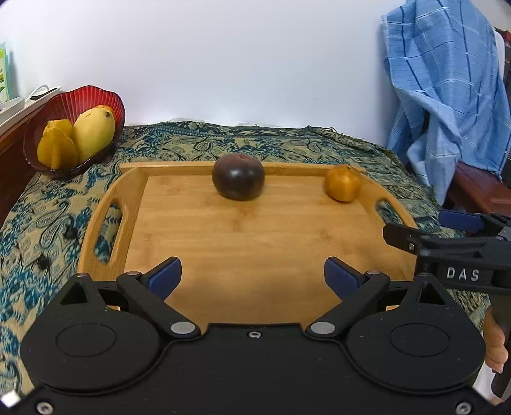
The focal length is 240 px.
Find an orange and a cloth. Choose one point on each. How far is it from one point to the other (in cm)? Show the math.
Orange: at (342, 184), depth ≈ 29.4 cm
Cloth: at (204, 145), depth ≈ 42.5 cm
Gap in the image plane ≈ 22.0 cm
Depth gap = 42.5 − 29.4 = 13.1 cm
Total distance = √(gap in the image plane² + depth gap²) = √(22.0² + 13.1²) = 25.6 cm
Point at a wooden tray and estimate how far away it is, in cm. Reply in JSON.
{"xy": [243, 243], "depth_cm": 24.5}
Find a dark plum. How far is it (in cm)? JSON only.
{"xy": [238, 180], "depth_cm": 27.4}
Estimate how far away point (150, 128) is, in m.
0.43
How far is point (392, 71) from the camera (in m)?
0.49
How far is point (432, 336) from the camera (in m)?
0.04
